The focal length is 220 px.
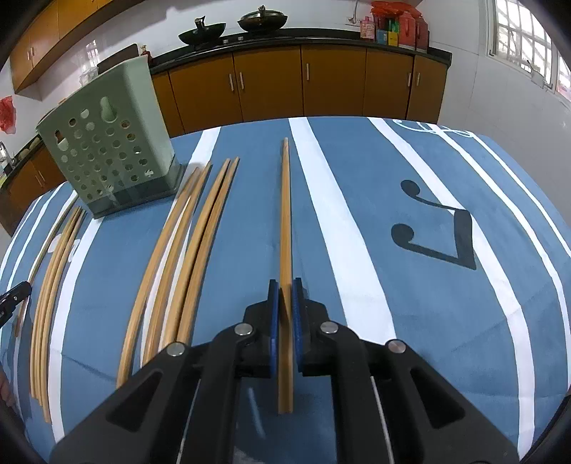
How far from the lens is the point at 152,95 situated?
0.487 feet

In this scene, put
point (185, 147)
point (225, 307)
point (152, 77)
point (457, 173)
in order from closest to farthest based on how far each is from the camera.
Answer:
point (225, 307) → point (457, 173) → point (185, 147) → point (152, 77)

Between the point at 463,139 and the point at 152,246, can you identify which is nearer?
the point at 152,246

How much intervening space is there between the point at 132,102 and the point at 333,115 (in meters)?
1.385

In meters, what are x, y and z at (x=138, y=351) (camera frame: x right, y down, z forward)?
(-0.095, 0.077, 0.104)

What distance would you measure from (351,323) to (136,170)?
8.70 inches

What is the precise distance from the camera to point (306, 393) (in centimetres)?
9.1

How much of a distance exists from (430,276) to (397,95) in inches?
62.19

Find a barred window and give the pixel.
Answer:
[525,33]

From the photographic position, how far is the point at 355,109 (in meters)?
1.241

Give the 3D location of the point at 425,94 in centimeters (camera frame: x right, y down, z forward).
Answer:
(105.3, -103.2, 113.5)

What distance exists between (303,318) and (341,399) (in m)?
0.042

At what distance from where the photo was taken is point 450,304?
112 mm

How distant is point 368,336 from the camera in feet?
0.355

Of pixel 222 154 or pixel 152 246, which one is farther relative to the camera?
pixel 222 154

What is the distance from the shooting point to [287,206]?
0.173 meters

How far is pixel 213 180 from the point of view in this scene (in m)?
0.212

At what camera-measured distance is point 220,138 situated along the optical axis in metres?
0.274
